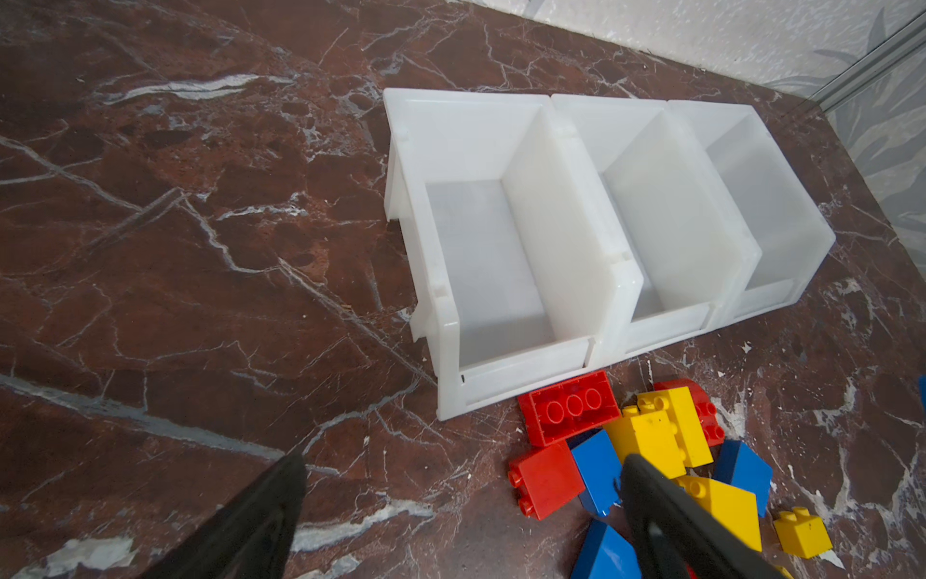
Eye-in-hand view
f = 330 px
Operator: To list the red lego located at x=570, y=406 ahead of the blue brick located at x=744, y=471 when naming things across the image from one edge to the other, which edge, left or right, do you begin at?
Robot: left
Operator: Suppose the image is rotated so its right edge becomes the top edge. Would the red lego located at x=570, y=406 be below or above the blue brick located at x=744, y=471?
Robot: below
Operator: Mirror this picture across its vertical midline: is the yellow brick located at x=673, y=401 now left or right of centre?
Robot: left
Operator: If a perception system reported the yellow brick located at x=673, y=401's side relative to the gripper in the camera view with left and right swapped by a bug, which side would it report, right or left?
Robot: left
